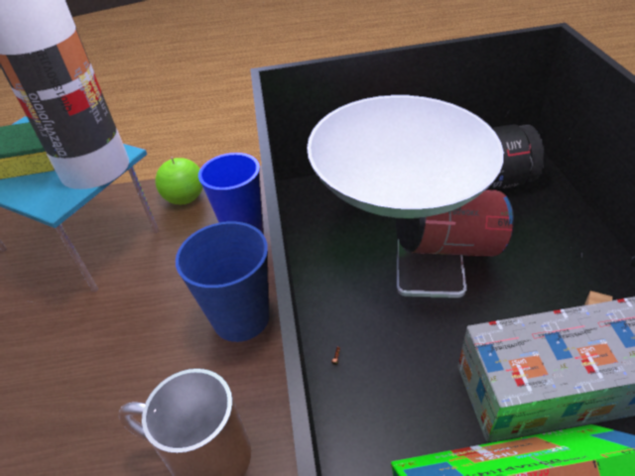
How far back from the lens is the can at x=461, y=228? 545 millimetres.
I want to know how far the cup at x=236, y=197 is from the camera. 590 millimetres.
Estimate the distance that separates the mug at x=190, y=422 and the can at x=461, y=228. 328 millimetres.
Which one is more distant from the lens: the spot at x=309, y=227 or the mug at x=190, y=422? The spot at x=309, y=227.
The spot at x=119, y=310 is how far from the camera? 599 millimetres.
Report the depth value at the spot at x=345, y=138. 585 millimetres.
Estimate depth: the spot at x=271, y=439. 472 millimetres.
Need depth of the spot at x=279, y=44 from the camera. 2741 millimetres.
